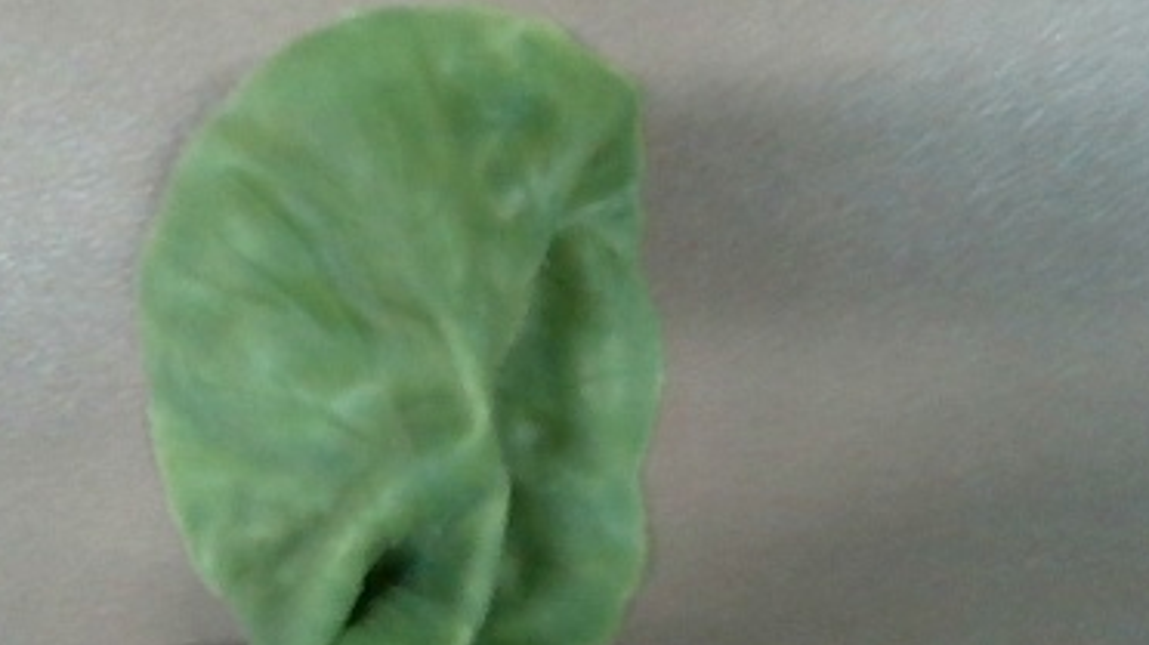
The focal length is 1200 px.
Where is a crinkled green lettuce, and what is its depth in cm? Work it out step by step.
Pixel: (406, 344)
Opposite edges: (152, 406), (660, 360)
Size in pixels = sqrt((660 - 152)^2 + (406 - 360)^2) = 510 px
Actual size: about 6.3 cm
Distance from the camera = focal length * actual size / size in pixels = 1200 * 6.3 / 510 = 14.8 cm
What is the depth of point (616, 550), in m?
0.149
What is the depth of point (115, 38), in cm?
15.3
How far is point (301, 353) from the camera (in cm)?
14.2
